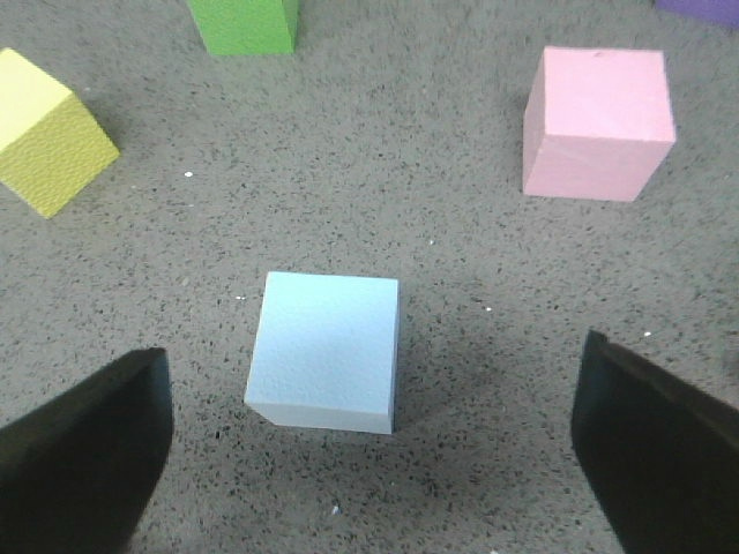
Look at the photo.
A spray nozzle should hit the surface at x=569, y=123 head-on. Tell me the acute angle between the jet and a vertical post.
0°.

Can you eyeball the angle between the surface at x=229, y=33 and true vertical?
1°.

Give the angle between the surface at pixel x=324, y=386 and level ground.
2°.

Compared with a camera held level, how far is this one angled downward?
67°.

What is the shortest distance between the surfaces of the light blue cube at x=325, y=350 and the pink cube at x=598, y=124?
0.11 metres.

